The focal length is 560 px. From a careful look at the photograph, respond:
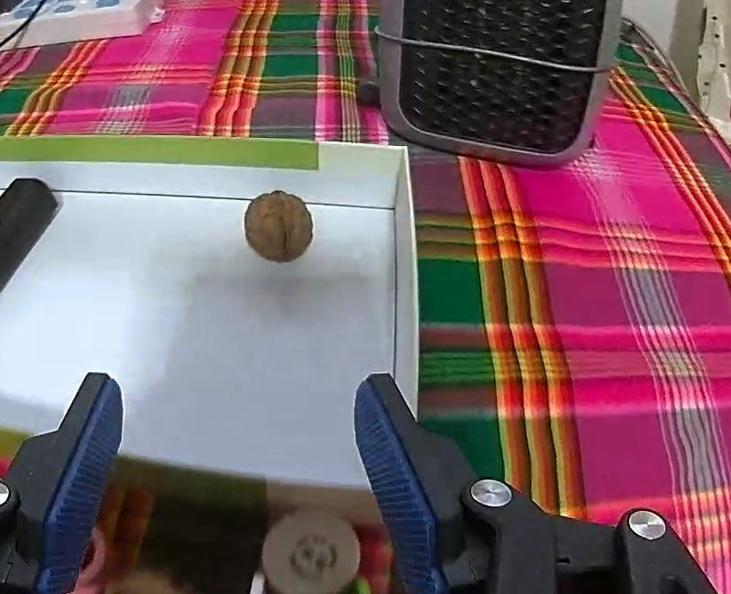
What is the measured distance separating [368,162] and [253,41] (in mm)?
202

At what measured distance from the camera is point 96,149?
225 mm

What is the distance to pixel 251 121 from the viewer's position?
0.959ft

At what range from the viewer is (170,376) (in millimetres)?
188

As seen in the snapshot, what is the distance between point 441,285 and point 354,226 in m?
0.046

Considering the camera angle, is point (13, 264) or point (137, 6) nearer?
point (13, 264)

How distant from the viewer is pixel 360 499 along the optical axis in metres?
0.141

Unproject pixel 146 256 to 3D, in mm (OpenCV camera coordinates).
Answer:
(-92, -17, 221)

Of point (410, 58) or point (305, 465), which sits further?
point (410, 58)

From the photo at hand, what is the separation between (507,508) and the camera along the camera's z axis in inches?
3.17

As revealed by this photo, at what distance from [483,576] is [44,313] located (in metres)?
0.196

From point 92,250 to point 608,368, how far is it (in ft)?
0.727

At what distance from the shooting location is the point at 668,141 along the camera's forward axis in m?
0.319

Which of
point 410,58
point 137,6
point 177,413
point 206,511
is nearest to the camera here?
point 206,511

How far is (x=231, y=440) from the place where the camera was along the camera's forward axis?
17.5cm

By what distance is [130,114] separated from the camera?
0.294 m

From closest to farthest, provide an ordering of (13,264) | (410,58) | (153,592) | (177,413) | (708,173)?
1. (153,592)
2. (177,413)
3. (13,264)
4. (410,58)
5. (708,173)

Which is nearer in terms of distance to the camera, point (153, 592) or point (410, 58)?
point (153, 592)

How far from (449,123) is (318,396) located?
149mm

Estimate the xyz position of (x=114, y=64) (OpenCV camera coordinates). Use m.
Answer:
(-0.171, -0.164, 0.335)

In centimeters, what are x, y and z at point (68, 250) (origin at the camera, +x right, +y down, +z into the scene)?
(-13.0, -2.0, 22.0)

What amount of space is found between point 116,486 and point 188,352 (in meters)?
0.057

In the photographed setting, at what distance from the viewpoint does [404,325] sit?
7.43 inches
